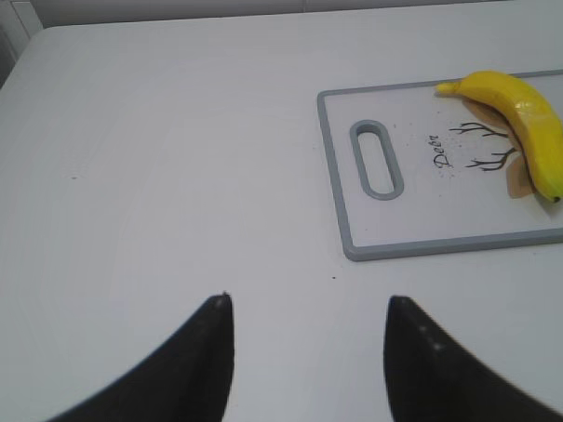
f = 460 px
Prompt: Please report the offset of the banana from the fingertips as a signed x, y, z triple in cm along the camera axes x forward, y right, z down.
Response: (33.0, 22.0, -12.7)

